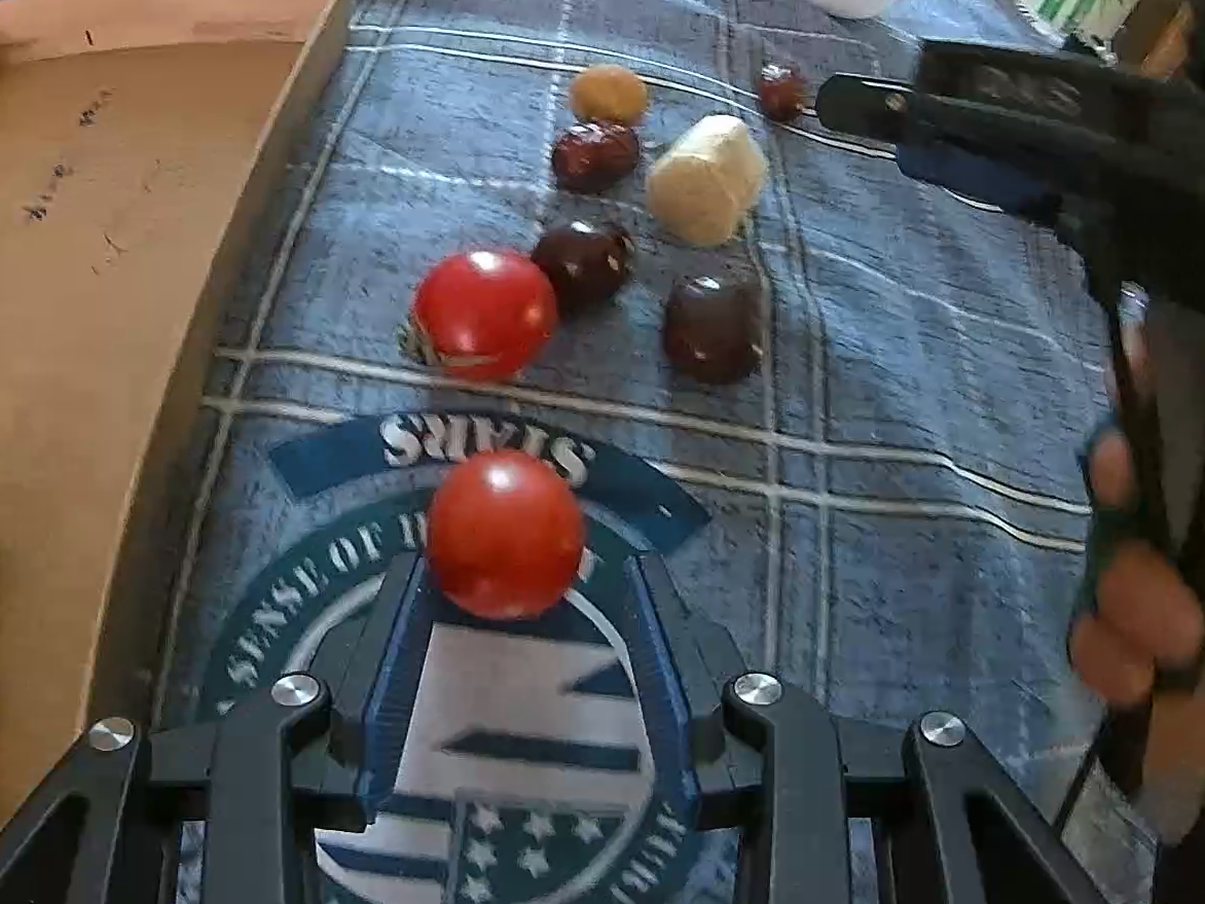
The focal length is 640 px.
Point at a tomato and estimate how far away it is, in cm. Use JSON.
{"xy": [502, 522], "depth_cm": 11.9}
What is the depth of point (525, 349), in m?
0.146
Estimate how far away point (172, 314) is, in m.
0.154
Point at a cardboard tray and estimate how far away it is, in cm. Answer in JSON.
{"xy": [16, 272], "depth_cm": 15.3}
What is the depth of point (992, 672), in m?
0.132
